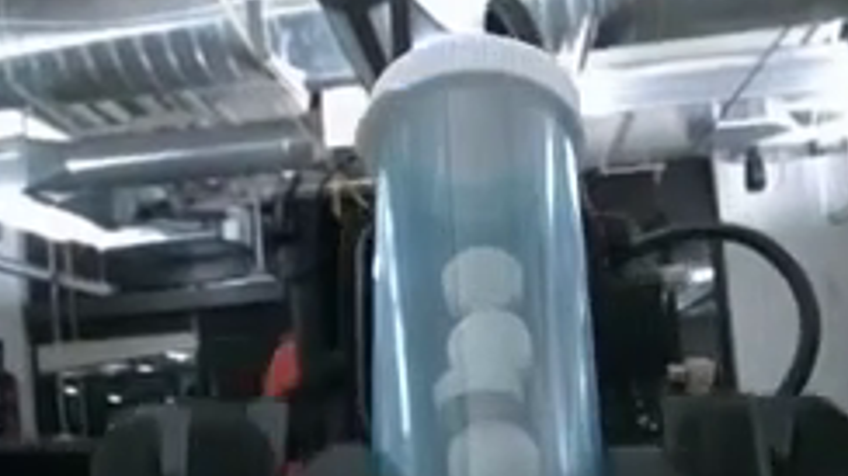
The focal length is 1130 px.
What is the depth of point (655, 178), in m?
5.173
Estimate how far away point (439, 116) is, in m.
0.125
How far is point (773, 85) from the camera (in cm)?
464.9
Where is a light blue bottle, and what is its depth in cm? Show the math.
Pixel: (481, 328)
Endpoints: (373, 340), (588, 326)
Span in pixels = sqrt((588 - 373)^2 + (340 - 326)^2) = 215 px
True span: about 2.2 cm
Distance from the camera = focal length * true span / span in pixels = 1130 * 2.2 / 215 = 11.6 cm
